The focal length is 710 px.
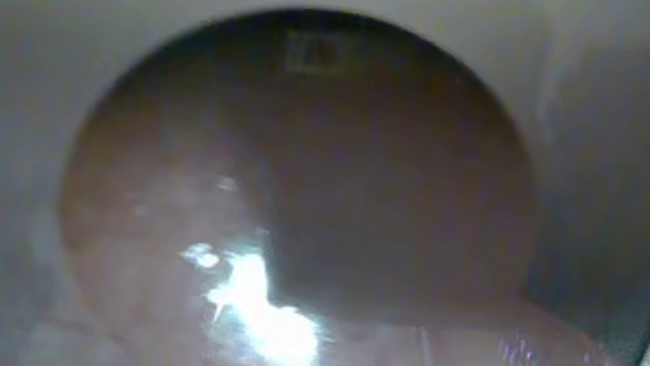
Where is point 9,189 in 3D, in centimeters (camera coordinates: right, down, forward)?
(-3.1, 0.1, 6.6)

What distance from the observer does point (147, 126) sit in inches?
2.54

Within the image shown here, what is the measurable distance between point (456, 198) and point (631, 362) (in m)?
0.030

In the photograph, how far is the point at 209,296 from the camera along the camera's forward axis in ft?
0.241

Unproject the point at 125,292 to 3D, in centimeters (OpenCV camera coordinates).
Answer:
(-2.1, 1.2, 7.3)

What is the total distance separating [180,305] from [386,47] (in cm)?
3.4

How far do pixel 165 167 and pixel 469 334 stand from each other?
37 millimetres

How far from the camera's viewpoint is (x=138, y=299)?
0.240 feet

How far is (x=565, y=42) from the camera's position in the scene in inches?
2.55

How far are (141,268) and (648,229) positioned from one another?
5.1 centimetres

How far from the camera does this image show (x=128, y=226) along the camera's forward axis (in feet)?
0.227

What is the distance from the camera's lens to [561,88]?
0.067 m

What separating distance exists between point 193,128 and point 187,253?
14mm

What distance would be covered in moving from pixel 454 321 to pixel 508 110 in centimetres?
2.4

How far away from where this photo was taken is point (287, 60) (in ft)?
0.207

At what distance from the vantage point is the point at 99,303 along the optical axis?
0.240ft

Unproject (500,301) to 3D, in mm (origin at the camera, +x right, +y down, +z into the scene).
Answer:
(18, 12, 76)

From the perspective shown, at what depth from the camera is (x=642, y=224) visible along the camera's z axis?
0.242 ft
